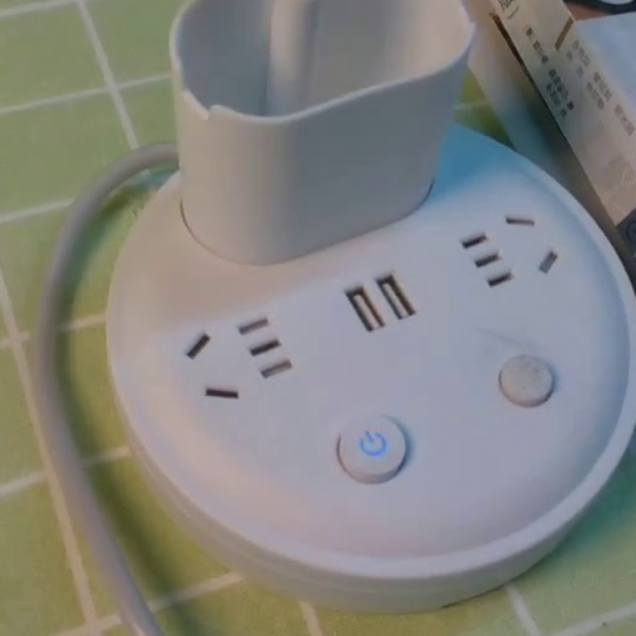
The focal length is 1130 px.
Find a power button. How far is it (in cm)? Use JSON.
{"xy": [372, 447], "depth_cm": 25.9}
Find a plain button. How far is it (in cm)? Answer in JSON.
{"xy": [524, 379], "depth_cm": 27.2}
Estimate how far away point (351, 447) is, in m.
0.259
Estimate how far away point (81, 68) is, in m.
0.365
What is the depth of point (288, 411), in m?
0.264
